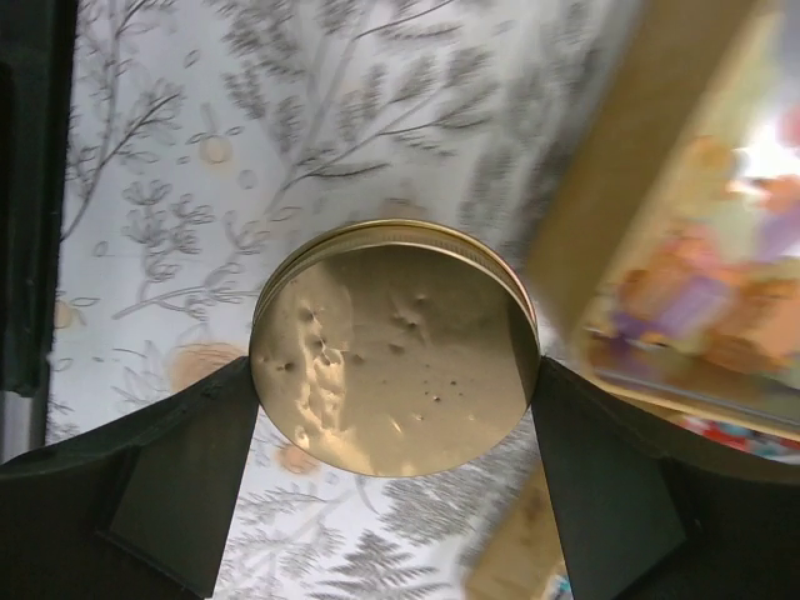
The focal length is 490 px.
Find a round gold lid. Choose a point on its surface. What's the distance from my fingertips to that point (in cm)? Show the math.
Where the fingertips would meet: pixel (395, 368), depth ≈ 14.9 cm
Round gold lid: pixel (395, 346), depth ≈ 13.1 cm
Ahead = object depth - fingertip depth = 13.1 - 14.9 = -1.8 cm
Right of the fingertips ≈ 0.0 cm
Down from the fingertips ≈ -0.8 cm
Distance = √(ahead² + right² + down²) = √((-1.8)² + 0.0² + (-0.8)²) = 2.0 cm
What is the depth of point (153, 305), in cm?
19.0
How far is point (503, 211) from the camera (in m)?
0.183
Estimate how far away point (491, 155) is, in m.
0.173
